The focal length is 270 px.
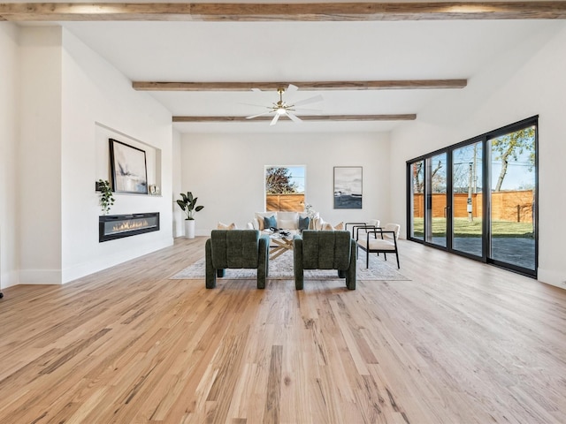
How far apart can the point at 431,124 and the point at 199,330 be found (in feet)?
22.0

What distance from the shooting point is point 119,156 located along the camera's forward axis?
491 cm

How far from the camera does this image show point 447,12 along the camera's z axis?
10.2 ft

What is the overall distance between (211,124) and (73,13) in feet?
15.8

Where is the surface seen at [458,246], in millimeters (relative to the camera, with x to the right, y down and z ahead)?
(3627, 722, 5609)

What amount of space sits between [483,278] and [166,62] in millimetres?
5870

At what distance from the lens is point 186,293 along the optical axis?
315 centimetres

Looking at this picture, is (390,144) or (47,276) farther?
(390,144)

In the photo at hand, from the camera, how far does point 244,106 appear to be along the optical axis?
6578 mm

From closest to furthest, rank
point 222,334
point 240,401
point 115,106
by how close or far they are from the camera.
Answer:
point 240,401 → point 222,334 → point 115,106

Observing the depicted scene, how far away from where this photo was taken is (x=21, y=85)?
3.52 m

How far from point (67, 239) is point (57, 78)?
6.98ft

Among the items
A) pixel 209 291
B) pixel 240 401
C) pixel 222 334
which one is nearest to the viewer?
pixel 240 401

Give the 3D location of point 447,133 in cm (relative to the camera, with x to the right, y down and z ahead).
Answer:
(350, -167, 579)

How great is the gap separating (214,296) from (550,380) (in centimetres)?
277

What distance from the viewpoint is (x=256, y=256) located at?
3.34 meters

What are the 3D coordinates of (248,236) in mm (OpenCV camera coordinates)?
(-427, 297, 3316)

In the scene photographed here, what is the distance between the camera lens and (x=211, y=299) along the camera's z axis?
2.98 m

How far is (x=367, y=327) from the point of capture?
7.48 feet

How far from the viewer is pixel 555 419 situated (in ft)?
4.21

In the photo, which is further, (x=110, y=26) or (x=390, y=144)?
(x=390, y=144)

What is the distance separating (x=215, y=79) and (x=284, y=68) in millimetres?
1370
